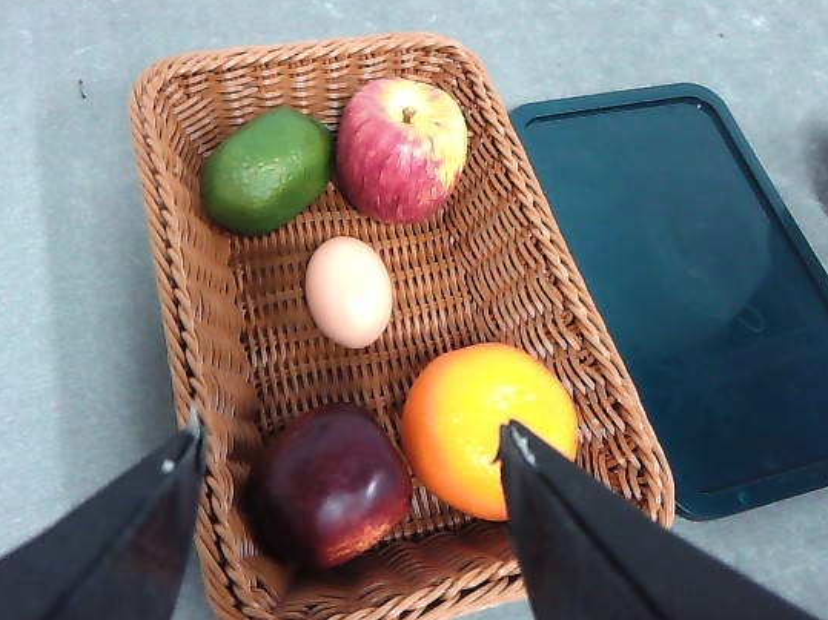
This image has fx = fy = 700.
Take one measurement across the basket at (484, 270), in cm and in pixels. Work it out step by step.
Actual span: about 20.0 cm
Edge pixels: (168, 365), (590, 299)
Apparent span = sqrt((590 - 168)^2 + (365 - 299)^2) = 427 px
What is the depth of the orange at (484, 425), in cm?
30.8
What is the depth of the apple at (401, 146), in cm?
37.5
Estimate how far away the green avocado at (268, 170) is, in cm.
37.0
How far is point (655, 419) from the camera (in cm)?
37.9
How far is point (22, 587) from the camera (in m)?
0.08
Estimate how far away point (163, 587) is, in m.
0.10
